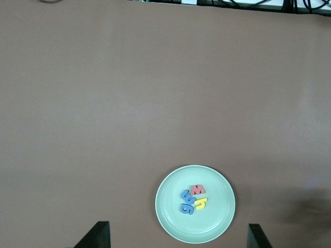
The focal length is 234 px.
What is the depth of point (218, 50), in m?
0.591
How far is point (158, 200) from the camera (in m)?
0.587
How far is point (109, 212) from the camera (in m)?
0.610
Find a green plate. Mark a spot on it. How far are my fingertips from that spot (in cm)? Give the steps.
Where the fingertips would meet: pixel (179, 235), depth ≈ 16.4 cm
Green plate: pixel (207, 225), depth ≈ 60.0 cm
Ahead = object depth − fingertip depth = 60.0 − 16.4 = 43.6 cm
Right of the fingertips ≈ 4.5 cm
Down from the fingertips ≈ 13.9 cm
Total distance = √(ahead² + right² + down²) = √(43.6² + 4.5² + 13.9²) = 46.0 cm
